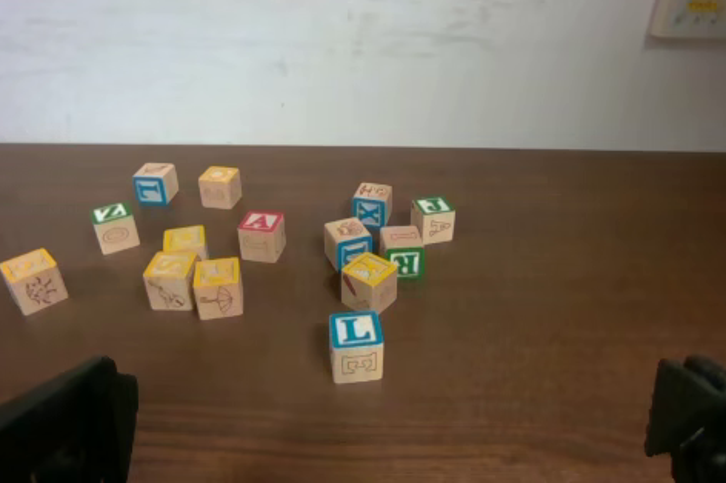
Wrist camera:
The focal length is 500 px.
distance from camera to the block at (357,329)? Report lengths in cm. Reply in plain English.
30.4 cm from the camera.

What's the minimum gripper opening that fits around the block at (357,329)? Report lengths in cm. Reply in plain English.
I'd estimate 3.1 cm.

